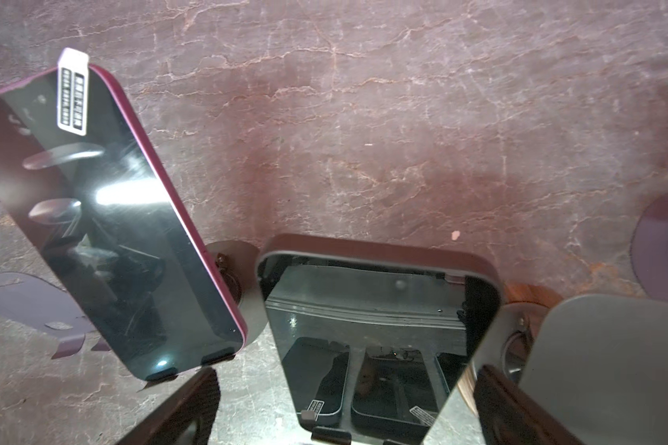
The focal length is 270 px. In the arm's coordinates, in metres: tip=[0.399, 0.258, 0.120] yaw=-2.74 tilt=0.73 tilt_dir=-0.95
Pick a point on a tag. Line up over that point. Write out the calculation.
Tag: pixel (74, 60)
Where the gripper would land: (345, 374)
Error right in the picture ≈ -0.100 m
Error up in the picture ≈ 0.113 m
Picture right, in the arm's axes = (cos(yaw), sin(yaw)) = (cos(-2.74), sin(-2.74)) = (-0.920, -0.391)
Picture up, in the arm's axes = (-sin(yaw), cos(yaw)) = (0.391, -0.920)
Move = error right × picture right + error up × picture up = -0.100 × (-0.920, -0.391) + 0.113 × (0.391, -0.920) = (0.136, -0.065) m
New position = tip + move = (0.399, 0.258) + (0.136, -0.065) = (0.535, 0.193) m
Distance to move = √(0.136² + (-0.065)²) = 0.151 m
Lined up to begin with (within 0.02 m)? 0.151 ≥ 0.02, so no
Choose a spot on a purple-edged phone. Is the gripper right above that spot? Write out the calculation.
Purple-edged phone: pixel (87, 193)
Where the gripper would land: (345, 374)
Error right in the picture ≈ -0.114 m
Error up in the picture ≈ 0.071 m
Picture right, in the arm's axes = (cos(yaw), sin(yaw)) = (cos(-2.74), sin(-2.74)) = (-0.920, -0.391)
Picture up, in the arm's axes = (-sin(yaw), cos(yaw)) = (0.391, -0.920)
Move = error right × picture right + error up × picture up = -0.114 × (-0.920, -0.391) + 0.071 × (0.391, -0.920) = (0.133, -0.021) m
New position = tip + move = (0.399, 0.258) + (0.133, -0.021) = (0.532, 0.237) m
Distance to move = √(0.133² + (-0.021)²) = 0.135 m
Lined up (within 0.02 m)? 0.135 ≥ 0.02, so no
